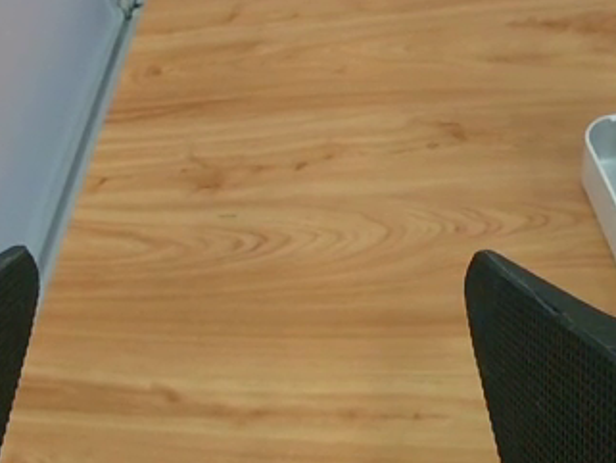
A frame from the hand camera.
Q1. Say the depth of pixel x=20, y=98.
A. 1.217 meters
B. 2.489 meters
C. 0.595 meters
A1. C

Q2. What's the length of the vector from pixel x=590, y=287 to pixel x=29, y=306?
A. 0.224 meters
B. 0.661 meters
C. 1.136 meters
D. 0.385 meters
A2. D

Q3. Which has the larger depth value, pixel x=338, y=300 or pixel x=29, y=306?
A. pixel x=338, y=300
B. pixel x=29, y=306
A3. A

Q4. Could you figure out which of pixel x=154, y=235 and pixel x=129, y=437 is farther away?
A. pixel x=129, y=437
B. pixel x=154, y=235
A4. B

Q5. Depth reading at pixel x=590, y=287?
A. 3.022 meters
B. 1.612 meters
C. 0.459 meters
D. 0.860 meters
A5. C

